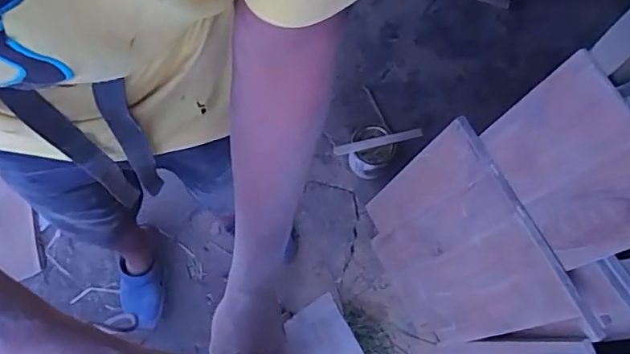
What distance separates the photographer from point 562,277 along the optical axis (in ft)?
2.485

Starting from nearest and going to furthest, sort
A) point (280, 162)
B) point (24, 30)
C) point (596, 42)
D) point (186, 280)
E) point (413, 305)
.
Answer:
point (24, 30) < point (280, 162) < point (596, 42) < point (413, 305) < point (186, 280)

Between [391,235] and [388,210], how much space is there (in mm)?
55

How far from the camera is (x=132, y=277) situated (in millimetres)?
1192

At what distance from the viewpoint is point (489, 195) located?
0.819m

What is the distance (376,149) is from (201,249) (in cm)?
50.3

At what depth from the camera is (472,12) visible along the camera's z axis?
4.543 ft

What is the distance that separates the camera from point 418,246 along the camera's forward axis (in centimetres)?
102.8

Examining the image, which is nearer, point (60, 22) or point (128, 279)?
point (60, 22)

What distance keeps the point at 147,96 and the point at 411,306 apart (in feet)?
2.828

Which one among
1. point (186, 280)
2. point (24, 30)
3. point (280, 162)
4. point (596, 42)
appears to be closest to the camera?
point (24, 30)

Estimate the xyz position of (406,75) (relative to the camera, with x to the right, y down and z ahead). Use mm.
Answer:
(238, -265, 1340)

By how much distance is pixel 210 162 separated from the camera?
2.137ft

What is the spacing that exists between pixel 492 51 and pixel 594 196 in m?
0.799

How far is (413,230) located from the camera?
3.381 ft

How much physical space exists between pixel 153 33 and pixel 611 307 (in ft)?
2.428

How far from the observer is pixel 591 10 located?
48.97 inches

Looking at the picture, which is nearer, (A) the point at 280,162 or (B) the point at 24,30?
(B) the point at 24,30

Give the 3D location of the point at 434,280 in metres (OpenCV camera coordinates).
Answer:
(0.234, 0.203, 1.008)

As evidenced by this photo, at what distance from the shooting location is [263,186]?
18.42 inches

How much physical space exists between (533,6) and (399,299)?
33.10 inches

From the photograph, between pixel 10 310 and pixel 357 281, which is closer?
pixel 10 310

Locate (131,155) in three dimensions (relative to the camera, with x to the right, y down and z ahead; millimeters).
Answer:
(-189, -22, 530)
